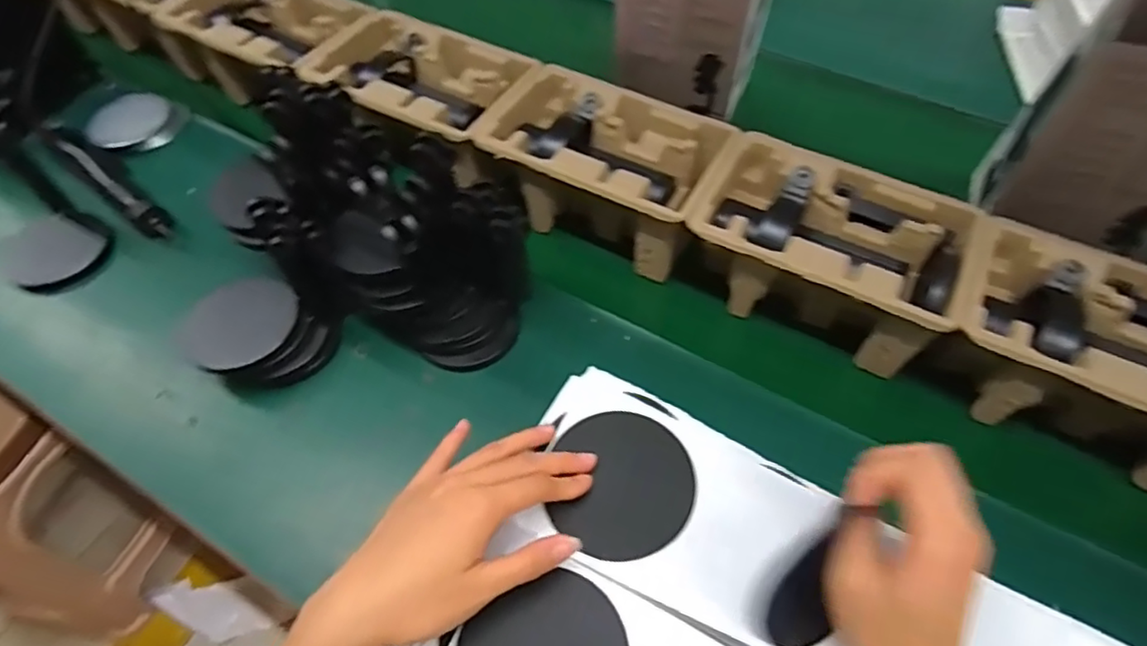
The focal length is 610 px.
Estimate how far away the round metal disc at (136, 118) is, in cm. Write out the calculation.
Edges: (88, 119), (184, 124)
Physical span ≈ 11.6 cm
Span in pixels = √((184 − 88)² + (124 − 119)²) = 96 px
Distance from the camera = focal length × physical span / span in pixels = 610 × 11.6 / 96 = 73.7 cm
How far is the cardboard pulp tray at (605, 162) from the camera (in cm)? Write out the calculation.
Edges: (473, 126), (684, 214)
Physical span ≈ 23.7 cm
Span in pixels = √((684 − 473)² + (214 − 126)²) = 229 px
Distance from the camera = focal length × physical span / span in pixels = 610 × 23.7 / 229 = 63.1 cm
